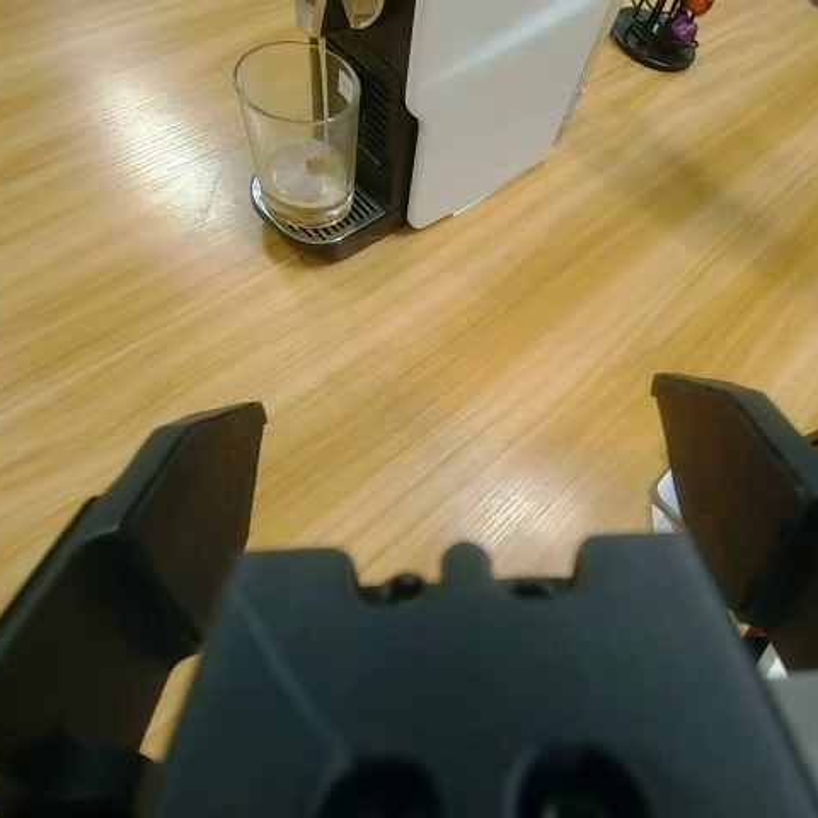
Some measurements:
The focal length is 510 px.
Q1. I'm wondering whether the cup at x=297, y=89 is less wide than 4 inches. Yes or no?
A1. yes

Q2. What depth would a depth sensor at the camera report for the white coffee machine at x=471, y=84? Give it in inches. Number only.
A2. 12.6

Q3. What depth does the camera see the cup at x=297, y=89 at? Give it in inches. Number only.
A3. 12.8

